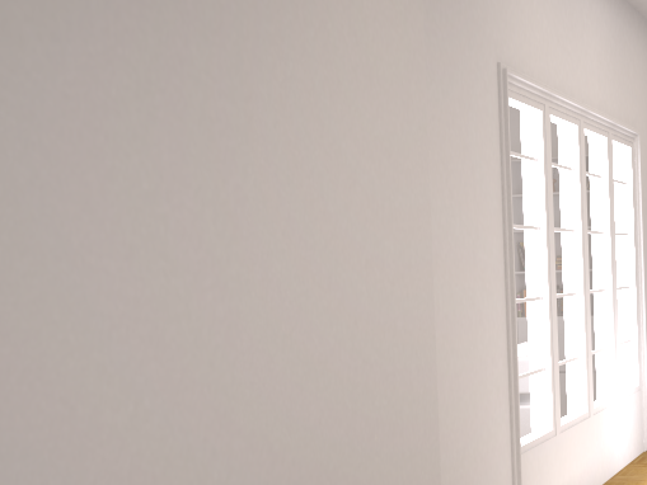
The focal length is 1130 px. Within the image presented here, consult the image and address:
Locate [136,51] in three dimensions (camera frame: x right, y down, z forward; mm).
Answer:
(-440, -452, 2769)

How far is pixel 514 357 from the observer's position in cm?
571

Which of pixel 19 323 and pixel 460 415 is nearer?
pixel 19 323

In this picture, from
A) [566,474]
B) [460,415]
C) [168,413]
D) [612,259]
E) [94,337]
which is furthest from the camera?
[612,259]

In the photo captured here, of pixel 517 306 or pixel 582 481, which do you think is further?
pixel 582 481

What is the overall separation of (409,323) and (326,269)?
679mm

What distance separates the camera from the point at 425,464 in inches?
166

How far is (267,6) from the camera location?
3332 mm

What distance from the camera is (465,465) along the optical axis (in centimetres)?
509

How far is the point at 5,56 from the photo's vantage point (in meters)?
2.38

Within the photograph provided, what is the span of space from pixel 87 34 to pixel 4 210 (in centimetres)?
49

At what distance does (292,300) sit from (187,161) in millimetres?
634

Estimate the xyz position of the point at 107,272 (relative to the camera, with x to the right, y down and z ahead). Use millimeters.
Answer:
(-488, 70, 2622)

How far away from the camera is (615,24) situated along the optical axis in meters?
8.21

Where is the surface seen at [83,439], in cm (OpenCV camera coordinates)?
(-52, 43, 251)

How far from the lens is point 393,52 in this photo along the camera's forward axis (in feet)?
13.5

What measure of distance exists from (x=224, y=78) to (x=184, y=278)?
58 cm

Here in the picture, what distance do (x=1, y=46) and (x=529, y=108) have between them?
4.35 meters

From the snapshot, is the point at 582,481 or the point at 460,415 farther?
the point at 582,481

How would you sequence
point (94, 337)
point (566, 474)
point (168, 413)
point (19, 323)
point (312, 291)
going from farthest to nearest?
1. point (566, 474)
2. point (312, 291)
3. point (168, 413)
4. point (94, 337)
5. point (19, 323)

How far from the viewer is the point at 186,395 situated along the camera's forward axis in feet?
9.40

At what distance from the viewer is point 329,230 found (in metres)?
3.61

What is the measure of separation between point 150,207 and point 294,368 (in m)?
0.81
